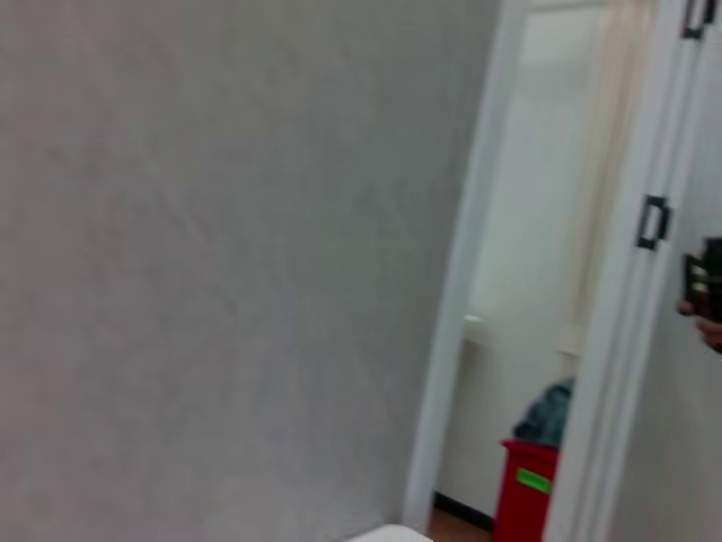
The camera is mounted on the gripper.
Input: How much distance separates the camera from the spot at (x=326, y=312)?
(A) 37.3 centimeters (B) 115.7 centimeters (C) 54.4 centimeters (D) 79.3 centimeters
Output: D
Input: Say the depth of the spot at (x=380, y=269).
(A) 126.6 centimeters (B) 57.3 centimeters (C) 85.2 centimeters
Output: C
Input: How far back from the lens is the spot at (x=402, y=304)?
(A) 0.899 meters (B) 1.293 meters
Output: A
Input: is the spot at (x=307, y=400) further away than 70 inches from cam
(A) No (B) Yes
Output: A
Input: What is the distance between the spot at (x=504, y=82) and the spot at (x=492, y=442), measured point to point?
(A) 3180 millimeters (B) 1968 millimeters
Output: B
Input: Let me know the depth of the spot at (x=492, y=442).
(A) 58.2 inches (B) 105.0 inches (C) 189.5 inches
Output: B
